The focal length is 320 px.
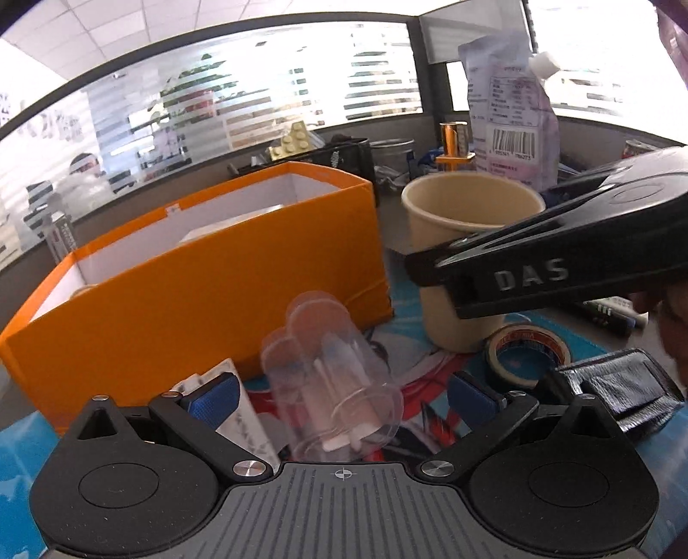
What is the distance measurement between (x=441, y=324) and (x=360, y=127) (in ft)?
1.460

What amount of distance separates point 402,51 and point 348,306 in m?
0.549

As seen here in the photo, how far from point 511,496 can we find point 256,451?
4.77 inches

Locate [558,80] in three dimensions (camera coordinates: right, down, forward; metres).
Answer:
(0.310, -0.313, 0.306)

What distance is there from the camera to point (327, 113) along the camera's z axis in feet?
1.552

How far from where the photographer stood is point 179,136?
0.385m

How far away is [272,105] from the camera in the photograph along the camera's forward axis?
1.408 feet

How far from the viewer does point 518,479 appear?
5.0 centimetres

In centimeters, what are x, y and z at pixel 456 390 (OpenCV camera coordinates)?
(4.6, 3.9, 12.3)

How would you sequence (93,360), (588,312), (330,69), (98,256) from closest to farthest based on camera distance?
(93,360), (588,312), (98,256), (330,69)

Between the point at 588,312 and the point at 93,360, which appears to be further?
the point at 588,312

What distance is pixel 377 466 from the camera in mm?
62

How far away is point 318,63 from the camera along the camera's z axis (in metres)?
0.426

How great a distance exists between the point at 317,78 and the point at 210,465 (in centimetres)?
54.7

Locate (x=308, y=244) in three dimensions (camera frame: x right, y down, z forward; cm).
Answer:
(-2.1, -3.0, 18.1)

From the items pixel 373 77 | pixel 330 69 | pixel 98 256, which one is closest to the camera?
pixel 98 256

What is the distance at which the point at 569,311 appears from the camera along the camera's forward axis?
20.0 cm

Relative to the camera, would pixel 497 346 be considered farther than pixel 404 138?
No

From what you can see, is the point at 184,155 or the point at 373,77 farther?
the point at 373,77

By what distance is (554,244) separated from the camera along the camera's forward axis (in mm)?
68

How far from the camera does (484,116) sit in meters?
0.234

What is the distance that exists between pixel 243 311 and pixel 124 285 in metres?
0.072

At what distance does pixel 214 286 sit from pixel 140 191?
352mm
